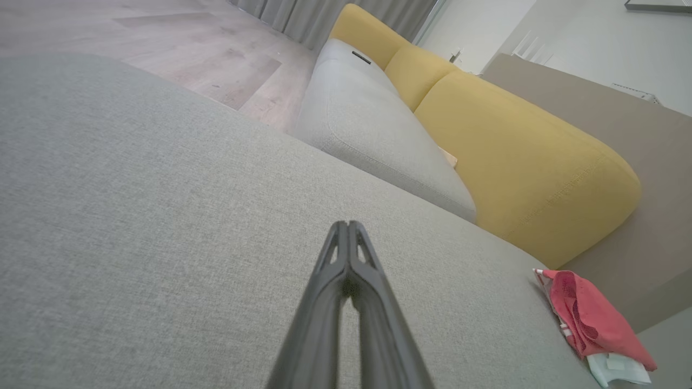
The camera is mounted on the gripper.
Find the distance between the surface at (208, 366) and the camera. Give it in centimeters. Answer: About 14.7 centimetres from the camera.
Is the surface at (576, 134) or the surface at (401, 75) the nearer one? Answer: The surface at (576, 134) is closest.
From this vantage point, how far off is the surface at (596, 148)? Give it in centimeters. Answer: Close to 67.1 centimetres.
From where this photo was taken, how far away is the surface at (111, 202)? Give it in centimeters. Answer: The depth is 18.3 centimetres.
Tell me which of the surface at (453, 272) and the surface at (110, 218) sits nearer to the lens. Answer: That's the surface at (110, 218).
